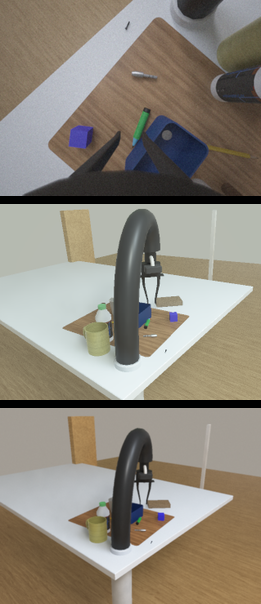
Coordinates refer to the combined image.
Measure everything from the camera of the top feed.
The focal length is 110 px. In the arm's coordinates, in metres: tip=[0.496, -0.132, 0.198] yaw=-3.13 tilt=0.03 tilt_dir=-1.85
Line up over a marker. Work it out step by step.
Marker: pixel (140, 125)
Going straight down, the gripper lands at: (131, 119)
Error right in the picture: about 0.019 m
Error up in the picture: about -0.008 m
Picture right, in the arm's axes = (cos(yaw), sin(yaw)) = (cos(-3.13), sin(-3.13)) = (-1.000, -0.012)
Picture up, in the arm's axes = (-sin(yaw), cos(yaw)) = (0.012, -1.000)
Move = error right * picture right + error up * picture up = 0.019 * (-1.000, -0.012) + (-0.008) * (0.012, -1.000) = (-0.019, 0.008) m
Goal = tip + move = (0.496, -0.132) + (-0.019, 0.008) = (0.477, -0.124) m
Distance to move = sqrt((-0.019)^2 + 0.008^2) = 0.021 m
Already lined up (within 0.02 m)? 0.021 >= 0.02, so no
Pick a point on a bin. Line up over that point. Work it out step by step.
Bin: pixel (173, 147)
Going straight down, the gripper lands at: (131, 119)
Error right in the picture: about 0.089 m
Error up in the picture: about -0.056 m
Picture right, in the arm's axes = (cos(yaw), sin(yaw)) = (cos(-3.13), sin(-3.13)) = (-1.000, -0.012)
Picture up, in the arm's axes = (-sin(yaw), cos(yaw)) = (0.012, -1.000)
Move = error right * picture right + error up * picture up = 0.089 * (-1.000, -0.012) + (-0.056) * (0.012, -1.000) = (-0.090, 0.055) m
Goal = tip + move = (0.496, -0.132) + (-0.090, 0.055) = (0.406, -0.077) m
Distance to move = sqrt((-0.090)^2 + 0.055^2) = 0.105 m
Already lined up (within 0.02 m)? 0.105 >= 0.02, so no
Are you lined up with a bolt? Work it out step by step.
Bolt: pixel (127, 25)
Going straight down, the gripper lands at: (131, 119)
Error right in the picture: about -0.015 m
Error up in the picture: about 0.197 m
Picture right, in the arm's axes = (cos(yaw), sin(yaw)) = (cos(-3.13), sin(-3.13)) = (-1.000, -0.012)
Picture up, in the arm's axes = (-sin(yaw), cos(yaw)) = (0.012, -1.000)
Move = error right * picture right + error up * picture up = -0.015 * (-1.000, -0.012) + 0.197 * (0.012, -1.000) = (0.017, -0.197) m
Goal = tip + move = (0.496, -0.132) + (0.017, -0.197) = (0.513, -0.329) m
Distance to move = sqrt(0.017^2 + (-0.197)^2) = 0.198 m
Lined up (within 0.02 m)? 0.198 >= 0.02, so no
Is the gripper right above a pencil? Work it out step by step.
Pencil: pixel (230, 152)
Going straight down, the gripper lands at: (131, 119)
Error right in the picture: about 0.205 m
Error up in the picture: about -0.059 m
Picture right, in the arm's axes = (cos(yaw), sin(yaw)) = (cos(-3.13), sin(-3.13)) = (-1.000, -0.012)
Picture up, in the arm's axes = (-sin(yaw), cos(yaw)) = (0.012, -1.000)
Move = error right * picture right + error up * picture up = 0.205 * (-1.000, -0.012) + (-0.059) * (0.012, -1.000) = (-0.206, 0.057) m
Goal = tip + move = (0.496, -0.132) + (-0.206, 0.057) = (0.290, -0.075) m
Distance to move = sqrt((-0.206)^2 + 0.057^2) = 0.214 m
Lined up (within 0.02 m)? 0.214 >= 0.02, so no
